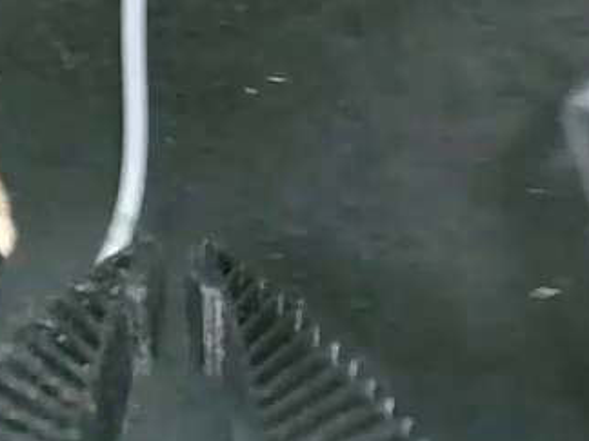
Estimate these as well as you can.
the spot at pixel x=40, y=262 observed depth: 6.2 inches
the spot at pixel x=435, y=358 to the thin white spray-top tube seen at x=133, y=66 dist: 3.1 inches
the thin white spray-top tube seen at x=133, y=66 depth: 5.8 inches
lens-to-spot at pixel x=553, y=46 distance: 5.8 inches
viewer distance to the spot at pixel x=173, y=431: 6.6 inches
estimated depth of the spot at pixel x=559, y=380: 6.5 inches
